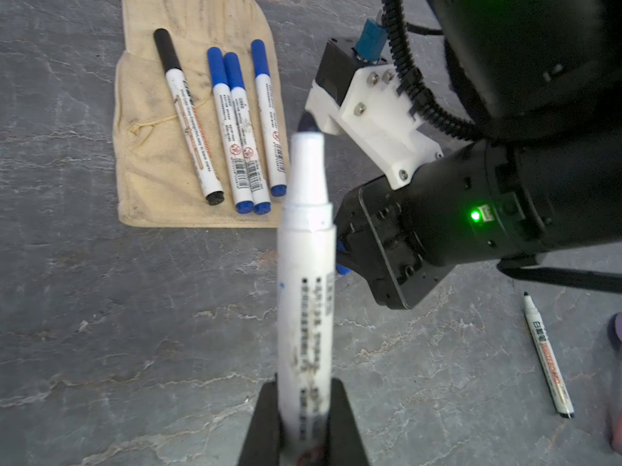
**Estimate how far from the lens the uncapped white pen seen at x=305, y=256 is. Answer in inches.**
About 2.5 in from the camera.

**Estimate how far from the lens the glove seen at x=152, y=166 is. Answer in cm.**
Somewhere near 20.9 cm.

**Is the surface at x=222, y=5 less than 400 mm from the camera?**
yes

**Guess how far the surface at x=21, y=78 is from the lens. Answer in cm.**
Around 19.2 cm.

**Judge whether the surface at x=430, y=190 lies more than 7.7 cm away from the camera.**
yes

